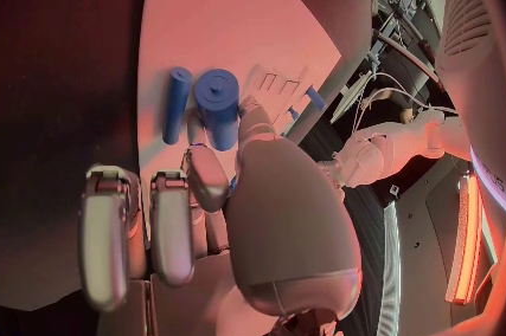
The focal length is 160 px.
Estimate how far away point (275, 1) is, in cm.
10.1
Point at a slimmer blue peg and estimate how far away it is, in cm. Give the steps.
Location: (177, 103)
Edges: (169, 144), (182, 68)
Span in the image = √((182 - 169)² + (144 - 68)²) = 77 px
Actual span ≈ 4.8 cm
Depth = focal length · actual span / span in the image = 160 · 4.8 / 77 = 10.0 cm
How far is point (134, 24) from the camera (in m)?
0.062
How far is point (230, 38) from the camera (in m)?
0.105
